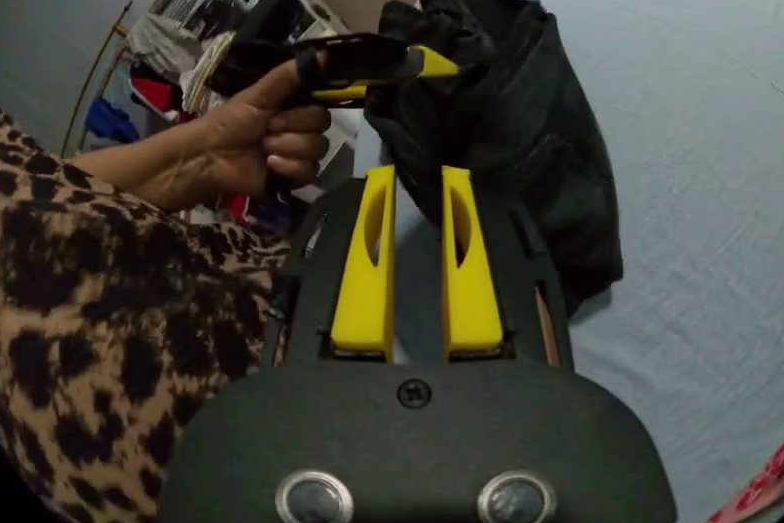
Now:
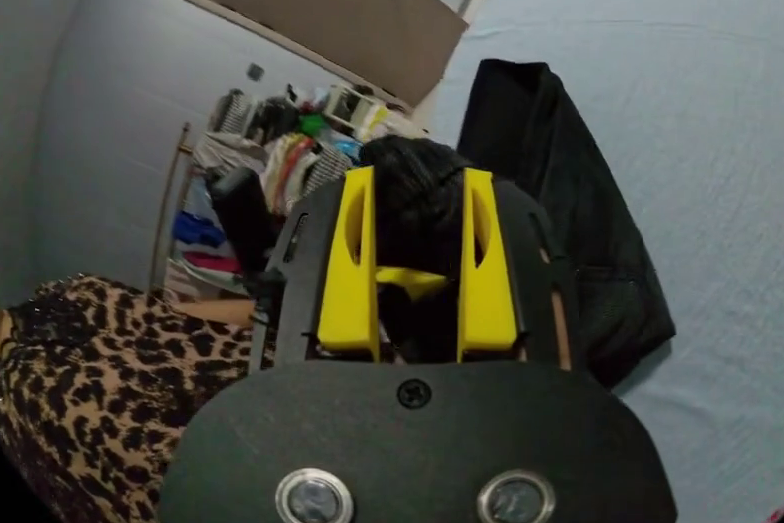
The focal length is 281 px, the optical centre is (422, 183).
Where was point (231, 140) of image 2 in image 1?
[169, 27]
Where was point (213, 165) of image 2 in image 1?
[143, 51]
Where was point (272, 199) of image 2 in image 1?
[195, 98]
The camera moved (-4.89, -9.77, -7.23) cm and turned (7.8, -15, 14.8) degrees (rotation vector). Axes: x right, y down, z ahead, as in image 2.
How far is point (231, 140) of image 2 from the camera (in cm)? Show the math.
Same point in image 1: (169, 27)
Lens distortion: too large to triangulate
Estimated depth ≈ 171.6 cm
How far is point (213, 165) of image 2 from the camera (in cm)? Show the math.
Same point in image 1: (143, 51)
Lens distortion: too large to triangulate
Estimated depth ≈ 171.3 cm
